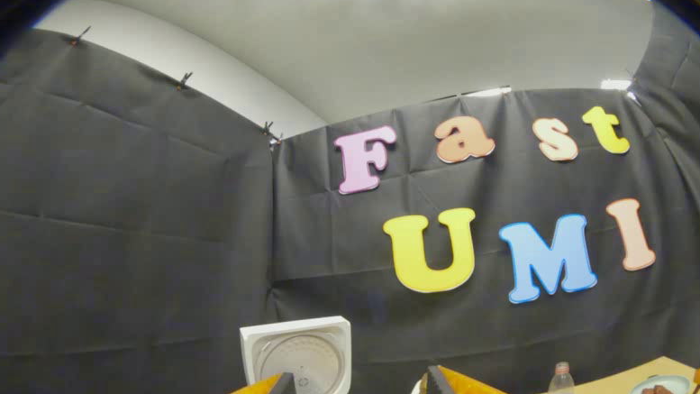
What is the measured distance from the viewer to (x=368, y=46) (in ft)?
8.10

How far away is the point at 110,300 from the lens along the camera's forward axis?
1.894 ft

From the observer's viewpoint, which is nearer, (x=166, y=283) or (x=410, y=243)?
(x=166, y=283)

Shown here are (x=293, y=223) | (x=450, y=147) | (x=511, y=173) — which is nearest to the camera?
(x=511, y=173)

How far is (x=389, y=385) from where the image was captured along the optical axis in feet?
2.73

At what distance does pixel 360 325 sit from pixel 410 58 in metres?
2.71

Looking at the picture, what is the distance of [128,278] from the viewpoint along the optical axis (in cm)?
66.5

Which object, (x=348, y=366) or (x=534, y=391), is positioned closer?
(x=348, y=366)

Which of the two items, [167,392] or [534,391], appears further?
[534,391]

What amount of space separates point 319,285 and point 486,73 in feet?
9.19

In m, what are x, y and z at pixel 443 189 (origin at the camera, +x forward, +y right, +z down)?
(1.101, 0.369, -0.042)

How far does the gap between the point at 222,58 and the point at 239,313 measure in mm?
2662

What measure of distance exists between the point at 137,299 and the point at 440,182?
47.14 inches

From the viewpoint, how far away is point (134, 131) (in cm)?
84.0

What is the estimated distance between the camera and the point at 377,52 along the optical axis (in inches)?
99.76

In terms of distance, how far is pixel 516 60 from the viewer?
2.20m

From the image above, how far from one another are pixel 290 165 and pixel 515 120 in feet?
3.72

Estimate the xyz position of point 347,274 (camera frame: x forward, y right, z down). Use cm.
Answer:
(108.9, -1.1, 34.3)

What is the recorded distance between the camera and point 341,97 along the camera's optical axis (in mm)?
3233

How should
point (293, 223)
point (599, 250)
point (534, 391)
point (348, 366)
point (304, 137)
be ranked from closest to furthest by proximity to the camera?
point (348, 366) < point (534, 391) < point (599, 250) < point (293, 223) < point (304, 137)

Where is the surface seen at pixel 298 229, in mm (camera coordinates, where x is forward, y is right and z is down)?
(1278, -233, 162)

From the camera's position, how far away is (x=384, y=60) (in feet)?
8.60

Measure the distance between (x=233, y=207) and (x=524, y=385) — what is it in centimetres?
142.3
